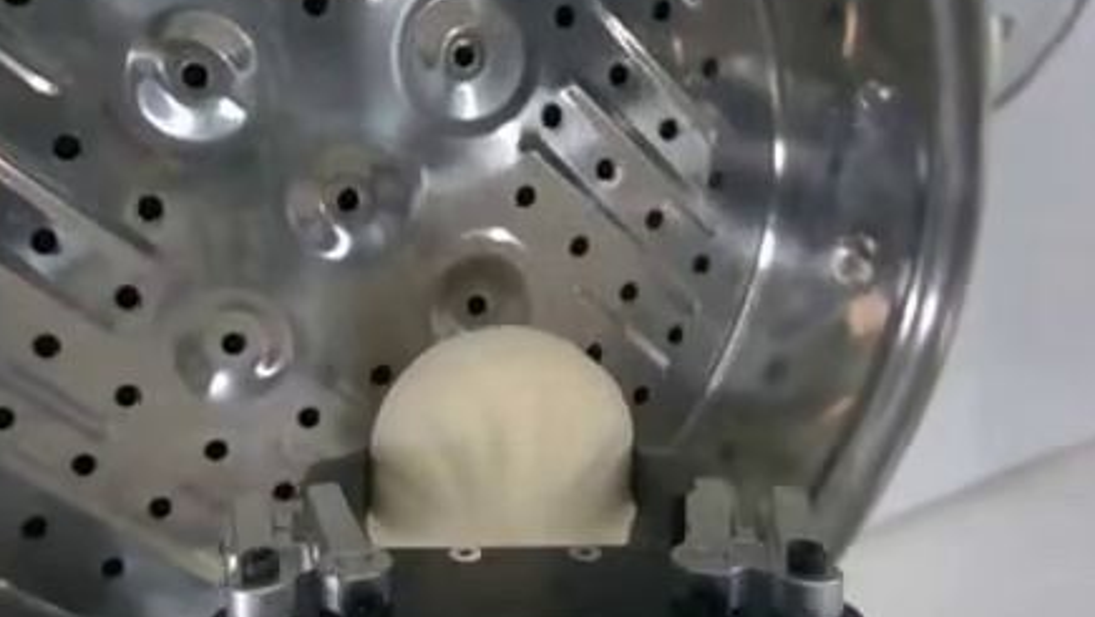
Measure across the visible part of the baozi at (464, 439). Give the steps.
Real size: about 7.1 cm
Endpoints: (371, 442), (633, 435)
Size in the image = sqrt((633 - 371)^2 + (442 - 435)^2) = 262 px
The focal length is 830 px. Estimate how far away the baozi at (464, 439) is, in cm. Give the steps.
Depth = focal length * real size / size in the image = 830 * 7.1 / 262 = 22.5 cm
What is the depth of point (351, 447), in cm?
25.2
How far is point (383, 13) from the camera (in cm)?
22.2
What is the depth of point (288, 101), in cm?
22.0
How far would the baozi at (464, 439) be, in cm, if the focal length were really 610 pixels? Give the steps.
Depth = focal length * real size / size in the image = 610 * 7.1 / 262 = 16.5 cm
